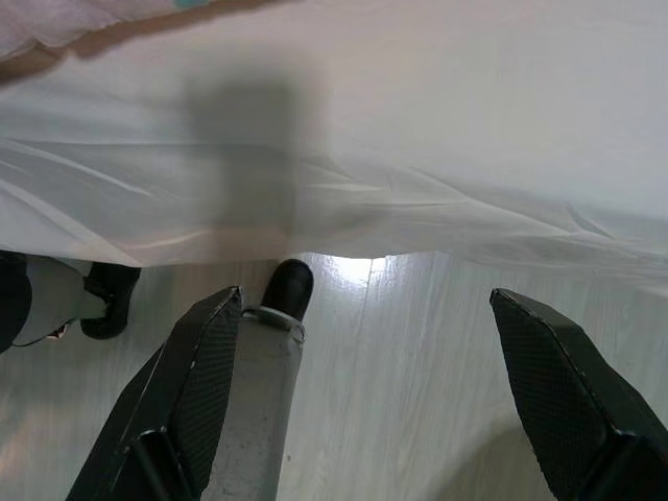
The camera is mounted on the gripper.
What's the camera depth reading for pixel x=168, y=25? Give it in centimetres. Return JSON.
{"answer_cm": 18.8}
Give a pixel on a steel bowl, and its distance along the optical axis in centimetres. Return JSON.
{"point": null, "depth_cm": null}
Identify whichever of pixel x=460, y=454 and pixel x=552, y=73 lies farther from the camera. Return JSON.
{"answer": "pixel x=460, y=454"}
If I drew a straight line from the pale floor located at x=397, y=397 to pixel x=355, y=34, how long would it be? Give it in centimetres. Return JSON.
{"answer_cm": 63.3}
